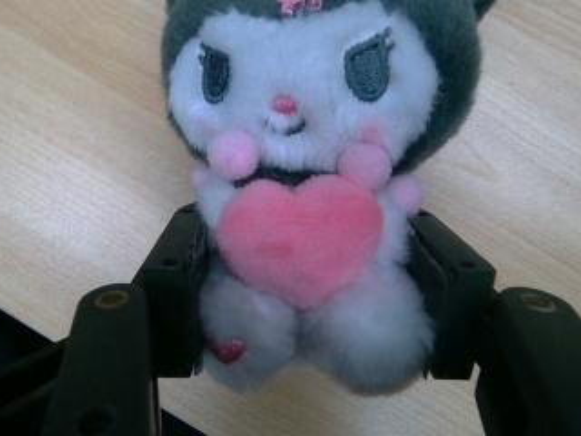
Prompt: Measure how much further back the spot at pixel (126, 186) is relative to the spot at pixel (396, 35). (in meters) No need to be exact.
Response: 0.08

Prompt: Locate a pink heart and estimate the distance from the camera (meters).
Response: (302, 240), 0.07 metres

